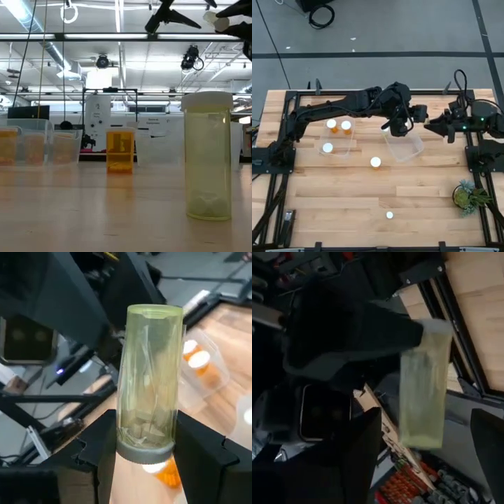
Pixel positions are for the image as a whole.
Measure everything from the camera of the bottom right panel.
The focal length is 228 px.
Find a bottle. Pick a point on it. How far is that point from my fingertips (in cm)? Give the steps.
Where the fingertips would meet: pixel (430, 419), depth ≈ 11.0 cm
Bottle: pixel (423, 384), depth ≈ 12.6 cm
Ahead = object depth − fingertip depth = 12.6 − 11.0 = 1.6 cm
Right of the fingertips ≈ -0.2 cm
Down from the fingertips ≈ -1.7 cm
Total distance = √(ahead² + right² + down²) = √(1.6² + (-0.2)² + (-1.7)²) = 2.3 cm
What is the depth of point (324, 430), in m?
0.187
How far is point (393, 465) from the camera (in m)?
4.576
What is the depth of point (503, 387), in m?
0.524
